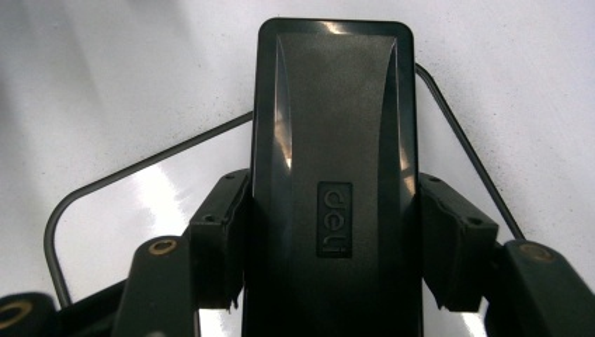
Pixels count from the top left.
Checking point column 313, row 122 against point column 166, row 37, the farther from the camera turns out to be point column 166, row 37.
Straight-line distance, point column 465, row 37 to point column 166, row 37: 130 millimeters.
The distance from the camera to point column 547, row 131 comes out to 125 millimeters.
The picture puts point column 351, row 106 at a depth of 81 millimeters.
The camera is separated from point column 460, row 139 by 120 millimeters.
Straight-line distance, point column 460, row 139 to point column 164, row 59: 126 millimeters.
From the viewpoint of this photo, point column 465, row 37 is 132 millimeters away.
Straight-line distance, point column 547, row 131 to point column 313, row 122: 109 millimeters.
